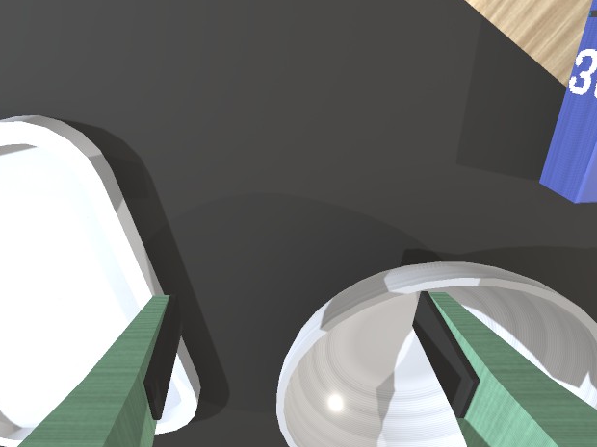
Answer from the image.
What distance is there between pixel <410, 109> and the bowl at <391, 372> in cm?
13.1 cm
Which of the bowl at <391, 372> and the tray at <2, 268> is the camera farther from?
The bowl lies farther out.
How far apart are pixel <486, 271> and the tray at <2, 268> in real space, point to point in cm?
Approximately 19.7 cm.
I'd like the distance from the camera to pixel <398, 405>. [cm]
It's roughly 20.5 cm from the lens.
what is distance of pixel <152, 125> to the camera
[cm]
It's roughly 13.7 cm from the lens.
